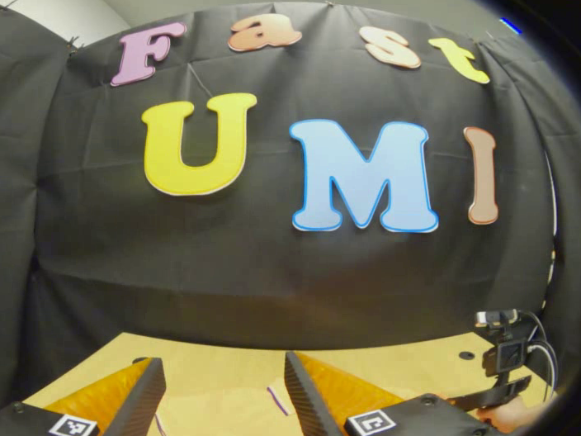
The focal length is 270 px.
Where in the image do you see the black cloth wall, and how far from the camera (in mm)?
(205, 269), 658 mm

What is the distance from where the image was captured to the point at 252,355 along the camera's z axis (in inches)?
23.81

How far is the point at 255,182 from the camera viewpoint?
69.6 cm

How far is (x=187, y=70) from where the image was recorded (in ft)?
2.603

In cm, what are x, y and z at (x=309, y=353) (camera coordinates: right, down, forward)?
(7.3, 41.0, 63.2)

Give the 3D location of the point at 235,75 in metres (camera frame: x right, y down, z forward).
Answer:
(-0.151, -0.561, 0.778)

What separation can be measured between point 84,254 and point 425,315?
110.8cm

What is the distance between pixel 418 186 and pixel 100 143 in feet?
3.437

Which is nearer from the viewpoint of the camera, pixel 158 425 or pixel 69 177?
pixel 158 425

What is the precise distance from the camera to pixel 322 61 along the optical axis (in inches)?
29.68

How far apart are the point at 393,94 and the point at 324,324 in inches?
32.24

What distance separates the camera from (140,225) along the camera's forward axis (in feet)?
2.206

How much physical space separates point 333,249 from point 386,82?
64.7cm

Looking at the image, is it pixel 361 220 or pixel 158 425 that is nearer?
pixel 158 425

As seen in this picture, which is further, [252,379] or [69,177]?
[69,177]

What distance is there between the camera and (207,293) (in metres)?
0.649

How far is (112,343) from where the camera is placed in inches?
20.93

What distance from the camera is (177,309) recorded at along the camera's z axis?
64.2cm
